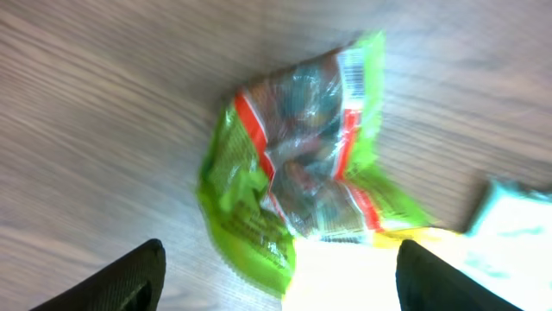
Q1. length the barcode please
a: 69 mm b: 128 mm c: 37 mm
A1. c

